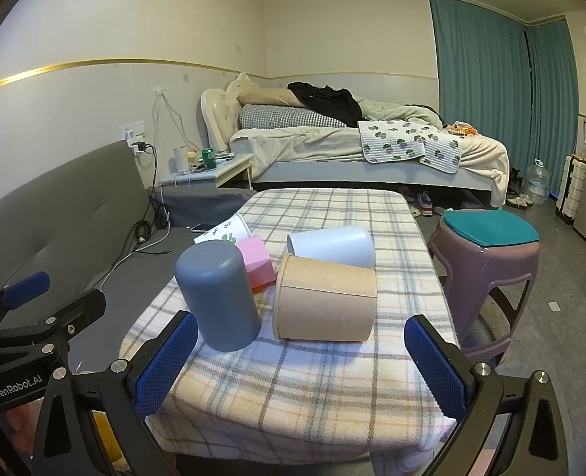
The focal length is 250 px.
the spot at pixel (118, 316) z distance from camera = 55.0 cm
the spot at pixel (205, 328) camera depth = 22.5 cm
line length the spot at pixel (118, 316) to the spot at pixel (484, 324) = 129.2 cm
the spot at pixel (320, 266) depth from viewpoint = 22.5 cm
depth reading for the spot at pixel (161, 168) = 122.4 cm
